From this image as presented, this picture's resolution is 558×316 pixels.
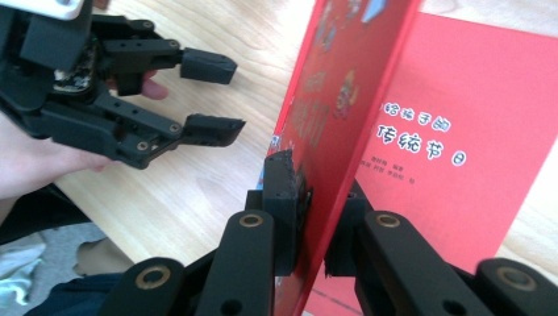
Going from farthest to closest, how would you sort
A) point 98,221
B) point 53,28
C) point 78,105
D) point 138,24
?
point 98,221 > point 138,24 > point 78,105 > point 53,28

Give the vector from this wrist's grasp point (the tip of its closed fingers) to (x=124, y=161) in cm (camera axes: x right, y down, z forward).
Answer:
(-9.8, -0.5, 5.3)

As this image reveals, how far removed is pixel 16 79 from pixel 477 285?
200mm

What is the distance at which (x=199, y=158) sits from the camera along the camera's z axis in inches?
10.54

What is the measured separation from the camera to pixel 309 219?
0.273 feet

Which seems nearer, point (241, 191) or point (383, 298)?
point (383, 298)

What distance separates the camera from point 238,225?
0.07 meters

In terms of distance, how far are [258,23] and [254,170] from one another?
12.4 centimetres

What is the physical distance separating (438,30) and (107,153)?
0.741 feet

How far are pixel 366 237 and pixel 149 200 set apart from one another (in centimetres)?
27.2

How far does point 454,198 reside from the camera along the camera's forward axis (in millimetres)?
196

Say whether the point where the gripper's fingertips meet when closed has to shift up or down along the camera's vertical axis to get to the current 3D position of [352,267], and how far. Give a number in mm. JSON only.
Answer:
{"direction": "down", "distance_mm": 25}

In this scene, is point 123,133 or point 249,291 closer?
point 249,291

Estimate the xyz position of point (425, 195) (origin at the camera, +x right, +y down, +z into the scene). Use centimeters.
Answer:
(10.4, 2.7, 20.2)

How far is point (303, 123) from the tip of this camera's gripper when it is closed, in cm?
4.9

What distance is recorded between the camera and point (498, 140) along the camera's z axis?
18.7 cm

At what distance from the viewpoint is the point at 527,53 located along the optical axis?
0.18m

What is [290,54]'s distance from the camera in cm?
23.1

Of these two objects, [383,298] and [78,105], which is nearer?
[383,298]

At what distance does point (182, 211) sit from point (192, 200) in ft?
0.06

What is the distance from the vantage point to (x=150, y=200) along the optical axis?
11.48 inches

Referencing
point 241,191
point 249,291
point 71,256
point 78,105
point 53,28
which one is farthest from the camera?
point 71,256

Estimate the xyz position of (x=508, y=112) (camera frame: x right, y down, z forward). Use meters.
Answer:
(0.150, -0.029, 0.185)

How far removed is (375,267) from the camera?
0.06m

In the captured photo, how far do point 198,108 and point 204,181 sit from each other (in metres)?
0.07

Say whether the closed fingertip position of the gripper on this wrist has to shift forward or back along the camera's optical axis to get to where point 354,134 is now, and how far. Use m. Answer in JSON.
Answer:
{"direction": "back", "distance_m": 0.045}

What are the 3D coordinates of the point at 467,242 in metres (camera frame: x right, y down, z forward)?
(0.130, 0.059, 0.195)
